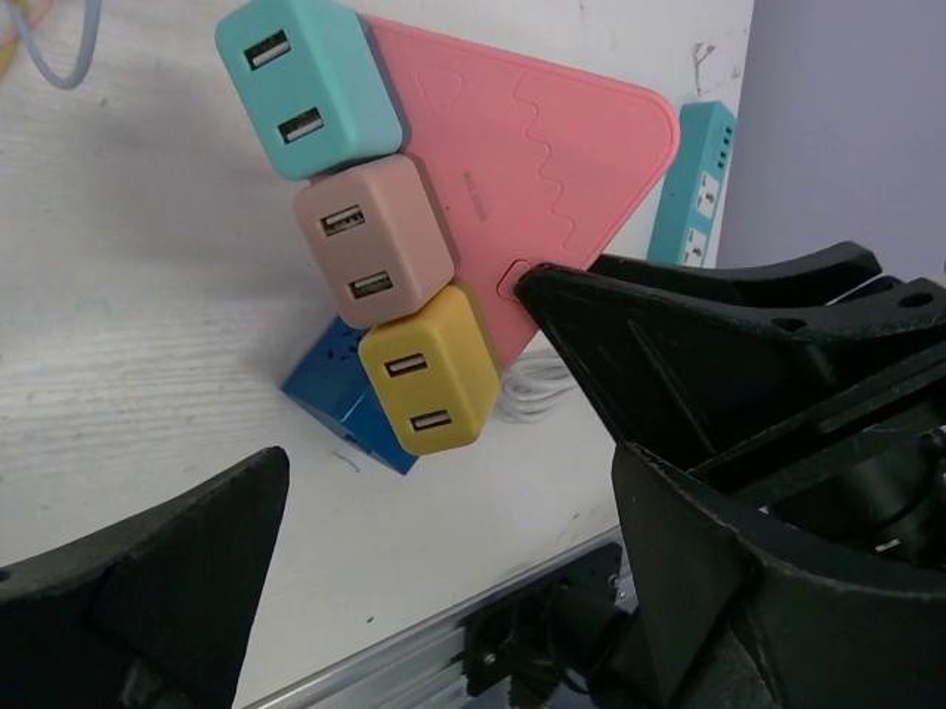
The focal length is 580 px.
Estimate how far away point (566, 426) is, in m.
0.481
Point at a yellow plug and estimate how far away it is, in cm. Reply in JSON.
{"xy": [429, 370], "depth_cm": 15.9}
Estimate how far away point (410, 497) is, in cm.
37.6
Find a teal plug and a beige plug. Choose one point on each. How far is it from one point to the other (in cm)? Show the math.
Teal plug: pixel (309, 81), depth ≈ 13.6 cm
Beige plug: pixel (373, 240), depth ≈ 14.8 cm
Gap across the image ≈ 3.8 cm
Depth gap = 14.8 - 13.6 = 1.2 cm
Straight-line distance = √(gap across the image² + depth gap²) = √(3.8² + 1.2²) = 4.0 cm
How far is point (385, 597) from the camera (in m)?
0.378
